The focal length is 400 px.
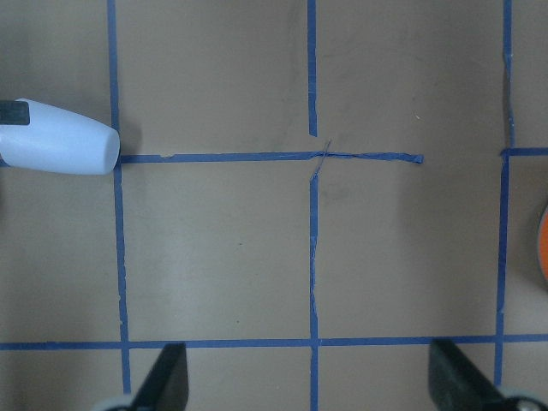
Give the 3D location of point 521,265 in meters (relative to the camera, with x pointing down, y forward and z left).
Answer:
(0.075, 0.502, -0.312)

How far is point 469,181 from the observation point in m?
0.49

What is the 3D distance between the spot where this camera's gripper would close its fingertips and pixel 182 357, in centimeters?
4.9

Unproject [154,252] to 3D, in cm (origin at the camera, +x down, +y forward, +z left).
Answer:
(5.7, 50.2, 15.2)

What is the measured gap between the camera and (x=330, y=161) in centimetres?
49.1

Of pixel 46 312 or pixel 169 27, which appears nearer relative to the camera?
pixel 169 27

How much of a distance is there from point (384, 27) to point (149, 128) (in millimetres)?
310

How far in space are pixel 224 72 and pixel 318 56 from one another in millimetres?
114

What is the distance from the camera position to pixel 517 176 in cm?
49.3

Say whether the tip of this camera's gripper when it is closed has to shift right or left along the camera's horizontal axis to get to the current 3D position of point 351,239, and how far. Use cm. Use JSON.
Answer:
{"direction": "right", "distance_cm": 8.4}

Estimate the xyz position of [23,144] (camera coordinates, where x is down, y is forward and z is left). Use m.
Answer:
(-0.066, 0.419, 0.266)

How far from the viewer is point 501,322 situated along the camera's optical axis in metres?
0.51

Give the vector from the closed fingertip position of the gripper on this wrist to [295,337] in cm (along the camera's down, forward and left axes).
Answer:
(11.0, 35.0, -1.4)

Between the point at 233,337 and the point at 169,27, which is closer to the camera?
the point at 169,27

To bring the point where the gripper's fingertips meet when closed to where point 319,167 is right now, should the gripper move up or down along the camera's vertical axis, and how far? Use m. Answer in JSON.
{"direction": "up", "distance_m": 0.106}

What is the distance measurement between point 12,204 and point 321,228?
0.39m

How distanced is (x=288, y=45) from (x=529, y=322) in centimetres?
46.4

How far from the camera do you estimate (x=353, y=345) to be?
20.13 inches

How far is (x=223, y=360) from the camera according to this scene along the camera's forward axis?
51.3cm

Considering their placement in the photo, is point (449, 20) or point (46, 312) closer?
point (449, 20)

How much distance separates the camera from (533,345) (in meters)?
0.51

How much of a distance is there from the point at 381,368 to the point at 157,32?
0.50m

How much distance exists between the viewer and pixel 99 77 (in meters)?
0.48

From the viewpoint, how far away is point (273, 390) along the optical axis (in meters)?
0.52

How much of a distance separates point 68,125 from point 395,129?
374mm
